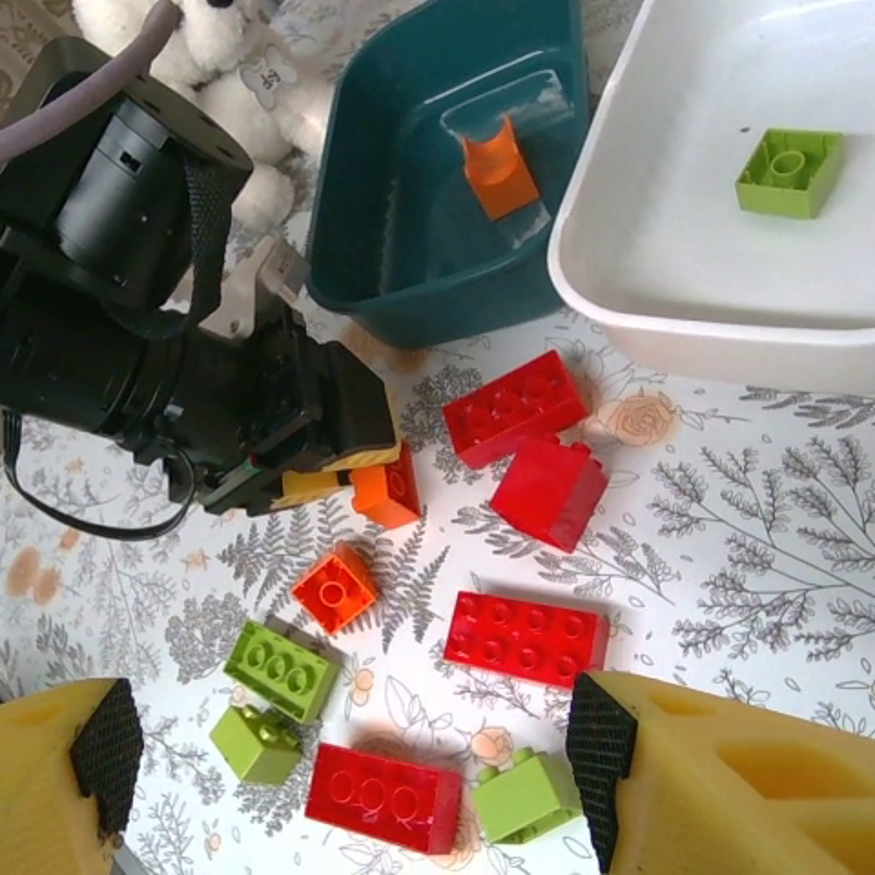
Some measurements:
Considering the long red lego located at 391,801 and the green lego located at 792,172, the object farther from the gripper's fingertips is the green lego.
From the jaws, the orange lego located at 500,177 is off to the right as seen in the photo.
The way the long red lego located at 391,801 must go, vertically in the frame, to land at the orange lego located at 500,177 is up.
